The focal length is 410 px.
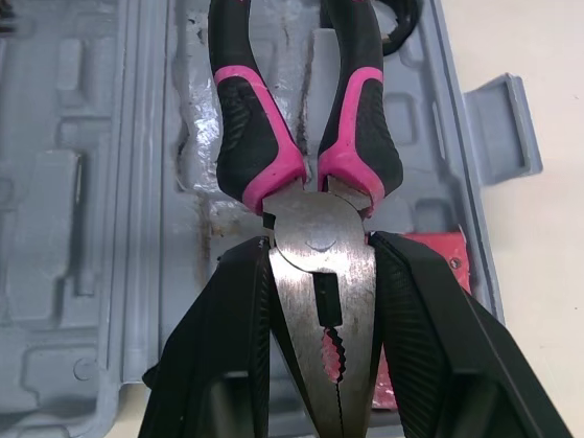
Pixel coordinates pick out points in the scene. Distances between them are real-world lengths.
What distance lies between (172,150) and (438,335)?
131 millimetres

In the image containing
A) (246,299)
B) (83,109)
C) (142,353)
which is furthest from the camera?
(83,109)

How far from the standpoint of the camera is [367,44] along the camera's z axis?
0.118 metres

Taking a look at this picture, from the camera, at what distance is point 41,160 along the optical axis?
155 mm

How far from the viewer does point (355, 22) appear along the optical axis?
12.1 centimetres

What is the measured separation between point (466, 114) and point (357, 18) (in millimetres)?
69

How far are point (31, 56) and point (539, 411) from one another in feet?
0.729

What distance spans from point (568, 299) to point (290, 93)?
6.02 inches

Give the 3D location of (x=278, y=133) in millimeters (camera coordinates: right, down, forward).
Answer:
(-3, -21, 102)

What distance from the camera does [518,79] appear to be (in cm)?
15.6

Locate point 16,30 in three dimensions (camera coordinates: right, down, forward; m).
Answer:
(-0.128, -0.087, 0.182)

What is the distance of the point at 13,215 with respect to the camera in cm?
15.9

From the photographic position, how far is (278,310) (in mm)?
84

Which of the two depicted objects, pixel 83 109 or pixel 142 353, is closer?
pixel 142 353

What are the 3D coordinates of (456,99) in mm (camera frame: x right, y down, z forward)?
(67, -48, 166)

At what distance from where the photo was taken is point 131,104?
161mm

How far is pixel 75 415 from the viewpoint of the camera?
136 millimetres

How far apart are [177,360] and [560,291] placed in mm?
181

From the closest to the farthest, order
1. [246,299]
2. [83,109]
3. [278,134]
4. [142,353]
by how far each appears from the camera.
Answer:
[246,299], [278,134], [142,353], [83,109]

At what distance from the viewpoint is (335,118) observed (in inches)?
4.24

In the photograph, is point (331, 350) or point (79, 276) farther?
point (79, 276)

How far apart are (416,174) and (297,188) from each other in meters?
0.094
